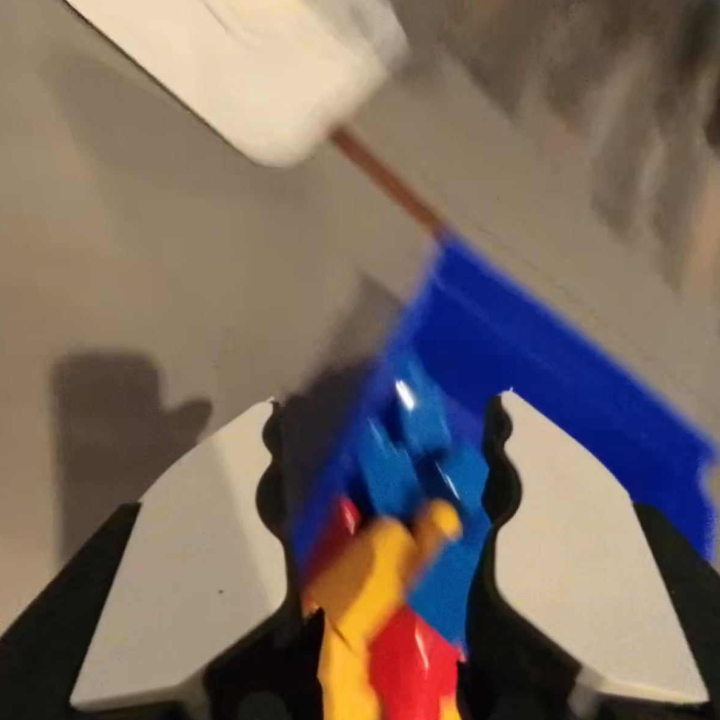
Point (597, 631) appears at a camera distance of 5.9 cm.
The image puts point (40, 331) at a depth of 26.4 cm.
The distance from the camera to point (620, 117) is 201.8 cm.
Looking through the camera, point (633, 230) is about 177.4 cm away.
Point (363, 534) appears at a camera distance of 22.8 cm.
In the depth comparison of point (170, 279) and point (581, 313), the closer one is point (170, 279).
